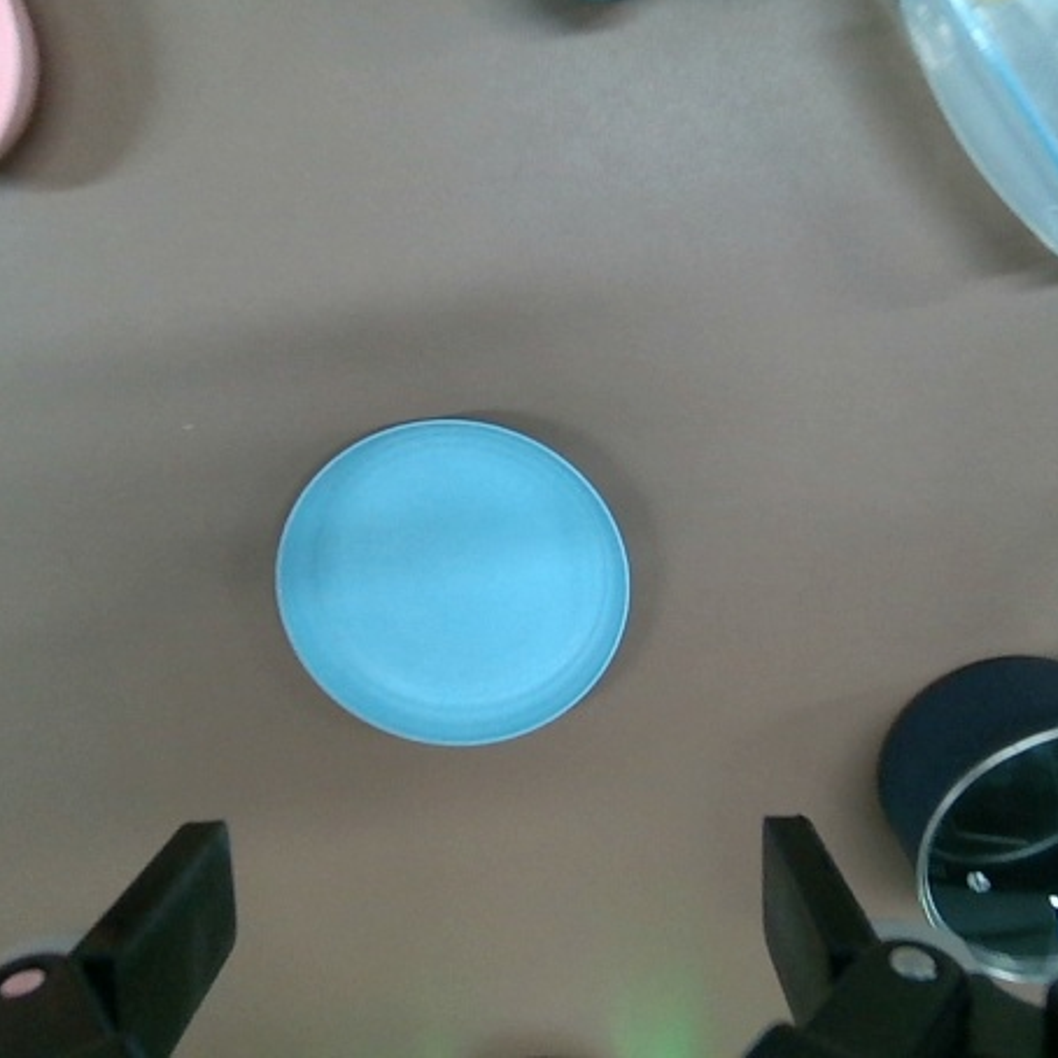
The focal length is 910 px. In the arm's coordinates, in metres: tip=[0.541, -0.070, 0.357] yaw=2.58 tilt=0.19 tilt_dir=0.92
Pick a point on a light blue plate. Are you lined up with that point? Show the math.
Light blue plate: at (453, 562)
Spot straight below the gripper: (545, 415)
Error right in the image ≈ -0.055 m
Error up in the image ≈ -0.088 m
Image right, in the arm's axes = (cos(yaw), sin(yaw)) = (cos(2.58), sin(2.58)) = (-0.846, 0.533)
Image up, in the arm's axes = (-sin(yaw), cos(yaw)) = (-0.533, -0.846)
Move = error right × image right + error up × image up = -0.055 × (-0.846, 0.533) + (-0.088) × (-0.533, -0.846) = (0.093, 0.045) m
Goal = tip + move = (0.541, -0.070) + (0.093, 0.045) = (0.634, -0.025) m
Distance to move = √(0.093² + 0.045²) = 0.103 m
Lined up (within 0.02 m)? 0.103 ≥ 0.02, so no
